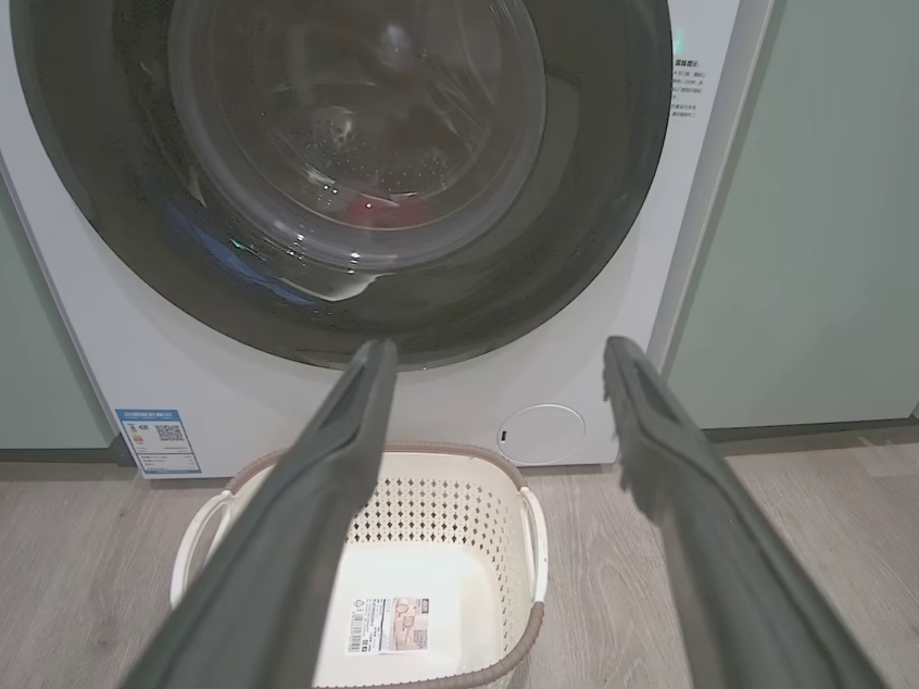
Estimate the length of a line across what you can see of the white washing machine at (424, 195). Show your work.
True size ≈ 59.3 cm
Edge pixels: (14, 195), (687, 195)
Size in pixels = 687 − 14 = 673 px
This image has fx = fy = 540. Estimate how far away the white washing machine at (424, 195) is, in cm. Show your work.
Distance = focal length × true size / size in pixels = 540 × 59.3 / 673 = 47.6 cm
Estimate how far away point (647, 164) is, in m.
0.452
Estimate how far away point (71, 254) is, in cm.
47.4
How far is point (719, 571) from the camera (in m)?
0.063
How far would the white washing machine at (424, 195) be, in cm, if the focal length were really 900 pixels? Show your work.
Distance = focal length × true size / size in pixels = 900 × 59.3 / 673 = 79.3 cm
